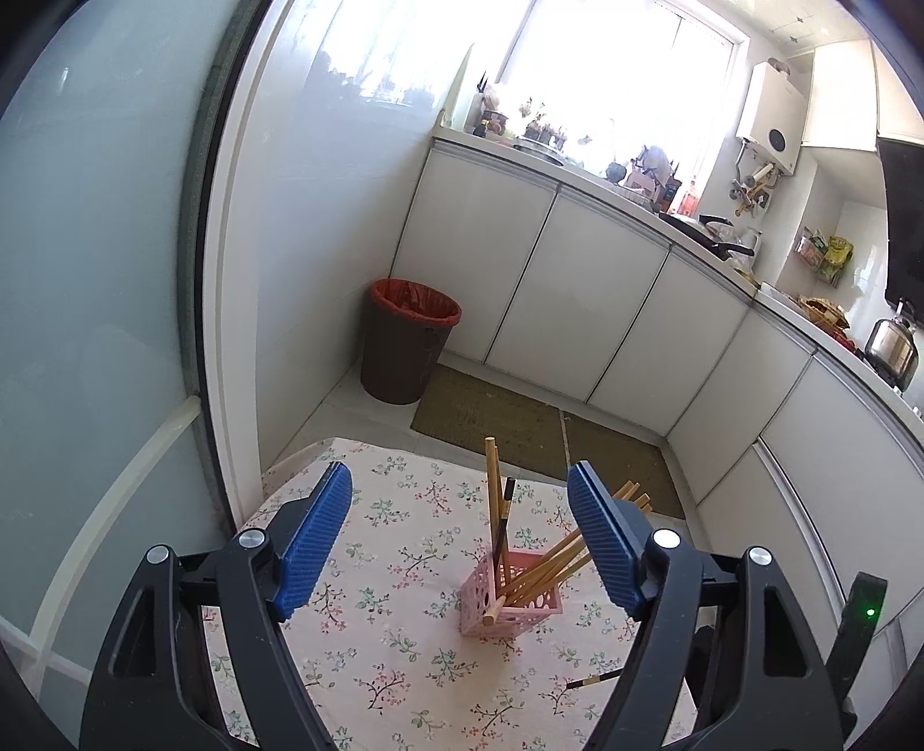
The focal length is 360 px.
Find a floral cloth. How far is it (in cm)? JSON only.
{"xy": [386, 663], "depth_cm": 26.7}
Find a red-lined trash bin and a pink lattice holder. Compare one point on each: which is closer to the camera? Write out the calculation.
Red-lined trash bin: pixel (412, 319), depth ≈ 85.3 cm
Pink lattice holder: pixel (476, 595), depth ≈ 31.6 cm
Comparison: 31.6 < 85.3
Closer to the camera: pink lattice holder
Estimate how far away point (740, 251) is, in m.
0.849
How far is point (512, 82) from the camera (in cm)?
120.1
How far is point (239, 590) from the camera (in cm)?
5.5
